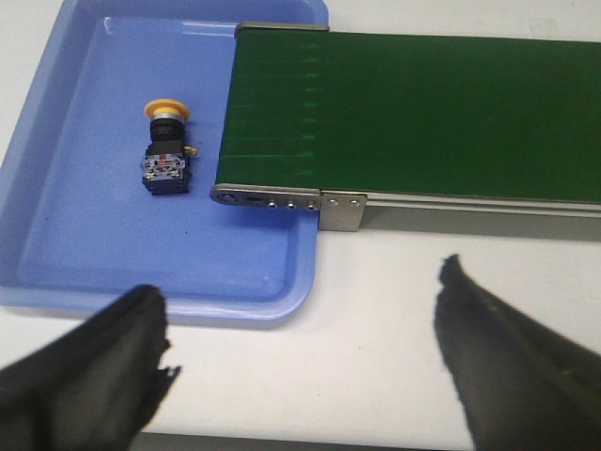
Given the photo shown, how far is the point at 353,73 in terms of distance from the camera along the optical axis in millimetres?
373

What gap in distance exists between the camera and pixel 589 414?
0.064 m

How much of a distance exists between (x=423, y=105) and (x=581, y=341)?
8.41 inches

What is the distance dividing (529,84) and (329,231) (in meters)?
0.197

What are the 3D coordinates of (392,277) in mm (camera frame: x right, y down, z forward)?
(73, 59, 371)

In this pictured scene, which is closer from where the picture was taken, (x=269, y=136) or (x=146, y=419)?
(x=146, y=419)

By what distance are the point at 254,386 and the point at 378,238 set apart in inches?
5.98

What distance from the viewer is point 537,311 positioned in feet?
1.178

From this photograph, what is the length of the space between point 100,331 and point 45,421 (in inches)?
0.73

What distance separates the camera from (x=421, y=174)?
13.17 inches

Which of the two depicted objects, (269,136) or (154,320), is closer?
(154,320)

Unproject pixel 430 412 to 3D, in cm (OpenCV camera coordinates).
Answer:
(9.2, 14.8, 33.0)

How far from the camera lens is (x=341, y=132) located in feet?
1.148

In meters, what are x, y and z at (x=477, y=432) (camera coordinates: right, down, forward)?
(0.036, 0.047, 0.095)

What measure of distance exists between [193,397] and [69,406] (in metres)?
0.283

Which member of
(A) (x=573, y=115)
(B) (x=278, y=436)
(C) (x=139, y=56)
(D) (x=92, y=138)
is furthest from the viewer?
(C) (x=139, y=56)

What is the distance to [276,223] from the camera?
0.389 meters

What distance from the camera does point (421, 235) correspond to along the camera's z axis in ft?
1.266

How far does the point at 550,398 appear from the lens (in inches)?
2.83

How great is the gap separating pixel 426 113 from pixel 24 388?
0.334 meters

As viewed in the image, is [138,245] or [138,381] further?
[138,245]

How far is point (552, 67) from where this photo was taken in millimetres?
372

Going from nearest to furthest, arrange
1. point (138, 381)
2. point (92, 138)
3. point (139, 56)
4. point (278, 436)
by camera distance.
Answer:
point (138, 381), point (278, 436), point (92, 138), point (139, 56)
